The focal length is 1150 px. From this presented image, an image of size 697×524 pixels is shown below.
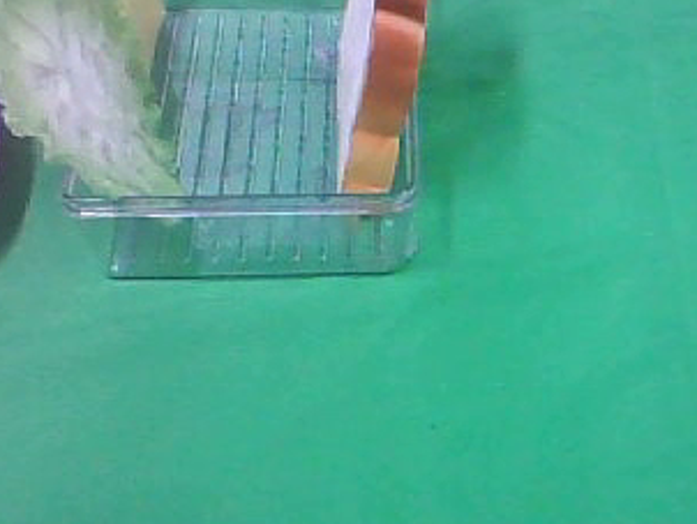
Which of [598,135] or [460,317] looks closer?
[460,317]

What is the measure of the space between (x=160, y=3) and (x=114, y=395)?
0.224 m

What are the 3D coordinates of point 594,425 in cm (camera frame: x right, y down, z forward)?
(8.7, 5.8, 40.4)

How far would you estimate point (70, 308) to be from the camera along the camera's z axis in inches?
17.68

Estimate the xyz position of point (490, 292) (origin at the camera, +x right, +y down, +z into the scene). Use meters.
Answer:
(0.055, 0.012, 0.447)

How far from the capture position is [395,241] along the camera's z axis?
1.490 feet

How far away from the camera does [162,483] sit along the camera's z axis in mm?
396

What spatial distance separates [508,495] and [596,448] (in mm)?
37

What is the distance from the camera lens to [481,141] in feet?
1.651

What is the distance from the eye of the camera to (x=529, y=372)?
420 millimetres

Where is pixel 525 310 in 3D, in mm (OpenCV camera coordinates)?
(68, 19, 440)

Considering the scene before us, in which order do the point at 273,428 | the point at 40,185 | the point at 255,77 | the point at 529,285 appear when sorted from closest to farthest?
the point at 273,428, the point at 529,285, the point at 40,185, the point at 255,77

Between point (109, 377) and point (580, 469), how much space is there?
173mm

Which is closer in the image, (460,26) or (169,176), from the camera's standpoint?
(169,176)

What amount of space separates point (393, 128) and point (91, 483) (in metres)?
0.167

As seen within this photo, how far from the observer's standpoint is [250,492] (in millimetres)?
392

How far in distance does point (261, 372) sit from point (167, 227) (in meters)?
0.074

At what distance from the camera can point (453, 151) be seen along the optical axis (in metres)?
0.500

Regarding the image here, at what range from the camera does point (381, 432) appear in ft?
1.330

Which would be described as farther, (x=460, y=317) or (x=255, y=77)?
(x=255, y=77)

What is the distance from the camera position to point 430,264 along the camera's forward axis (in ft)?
1.500

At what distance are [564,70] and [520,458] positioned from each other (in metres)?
0.213

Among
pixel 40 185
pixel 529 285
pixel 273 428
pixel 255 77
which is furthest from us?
pixel 255 77
